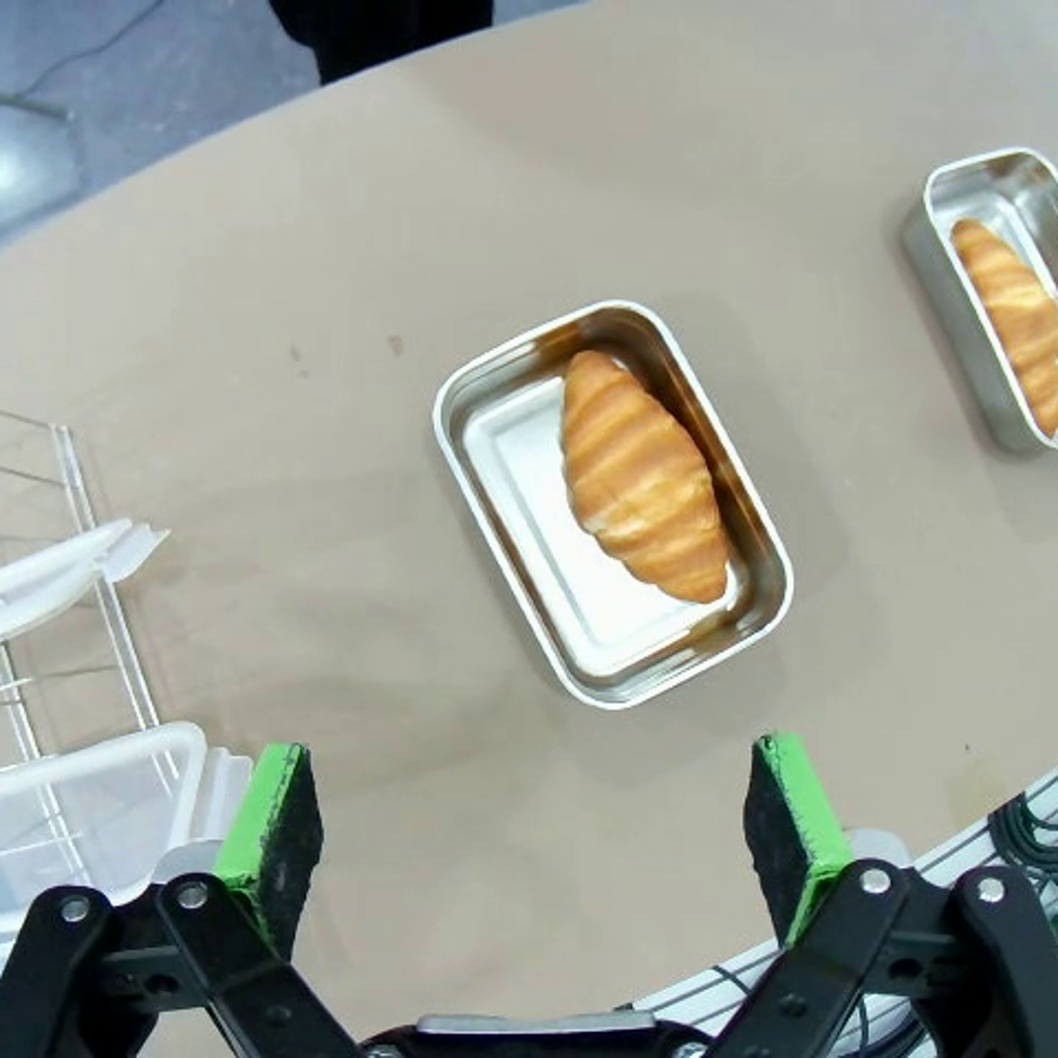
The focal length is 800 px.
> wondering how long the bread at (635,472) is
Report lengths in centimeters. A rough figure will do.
12 cm.
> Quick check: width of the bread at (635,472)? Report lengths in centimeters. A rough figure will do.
7 cm.
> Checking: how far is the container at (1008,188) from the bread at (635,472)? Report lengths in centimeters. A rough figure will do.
35 cm.
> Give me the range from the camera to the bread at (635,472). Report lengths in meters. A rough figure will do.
0.39 m.
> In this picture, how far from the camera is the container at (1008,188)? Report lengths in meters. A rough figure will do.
0.44 m.
